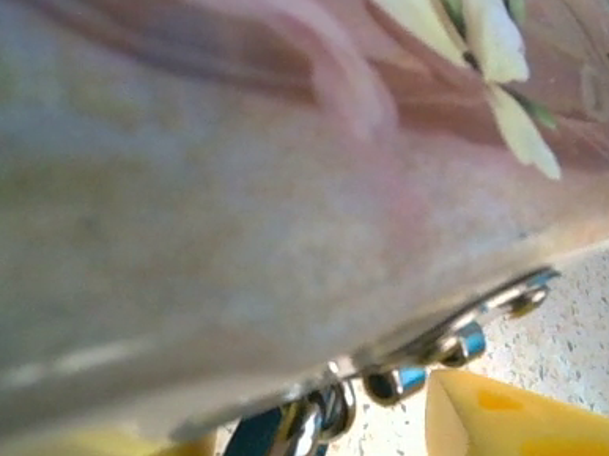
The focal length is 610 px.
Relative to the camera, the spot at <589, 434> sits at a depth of 71 millimeters.
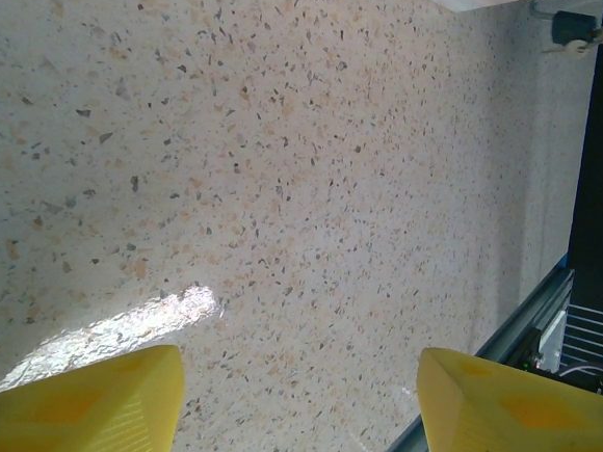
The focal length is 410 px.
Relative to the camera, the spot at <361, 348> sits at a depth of 213 millimeters.
